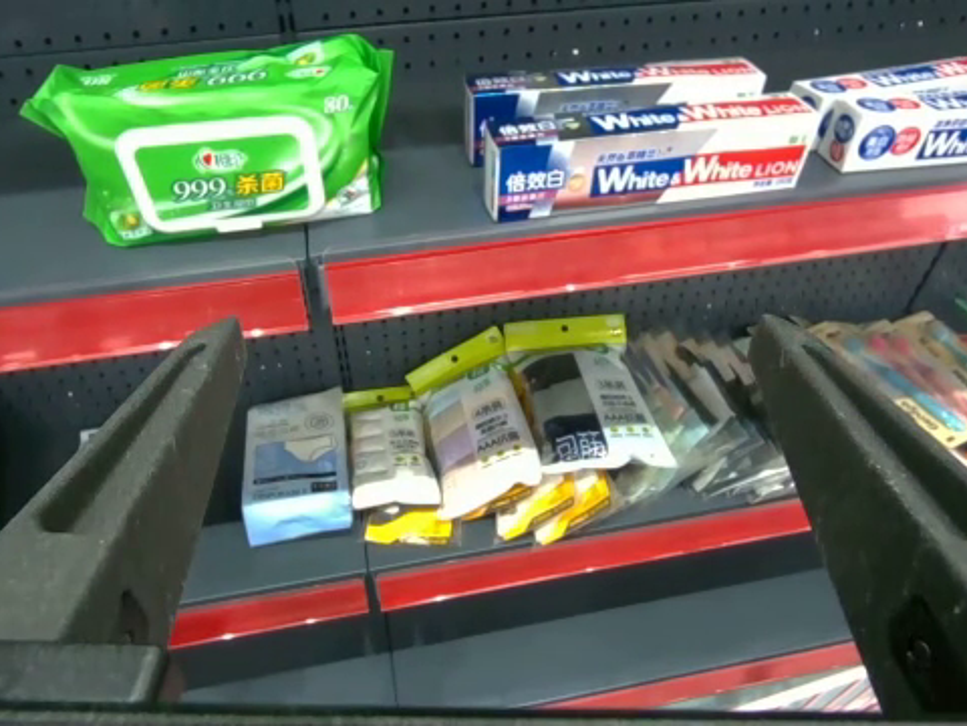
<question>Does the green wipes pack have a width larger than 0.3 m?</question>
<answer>No.</answer>
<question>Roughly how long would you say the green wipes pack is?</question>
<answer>Approximately 0.181 m.</answer>
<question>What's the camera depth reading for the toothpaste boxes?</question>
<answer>Approximately 0.433 m.</answer>
